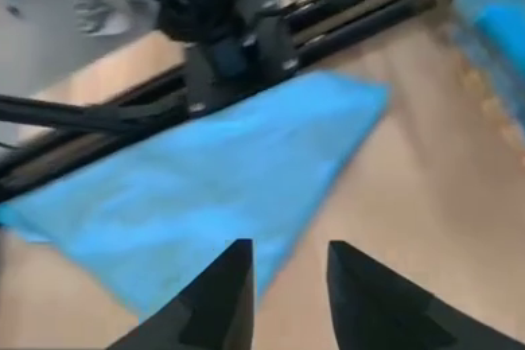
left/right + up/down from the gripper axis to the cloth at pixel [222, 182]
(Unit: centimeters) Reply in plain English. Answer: The in-plane displacement from the gripper axis to the cloth at pixel [222, 182] amounts to 3.8 centimeters left and 8.5 centimeters down.
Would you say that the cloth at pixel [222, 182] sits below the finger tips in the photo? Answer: No.
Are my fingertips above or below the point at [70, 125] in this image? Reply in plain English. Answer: The fingertips appear below the point at [70, 125] in the image.
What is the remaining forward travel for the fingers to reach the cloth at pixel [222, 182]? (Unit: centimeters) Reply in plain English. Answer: In the pointing direction, the distance still to close between the jaws and the cloth at pixel [222, 182] is 29.8 centimeters.
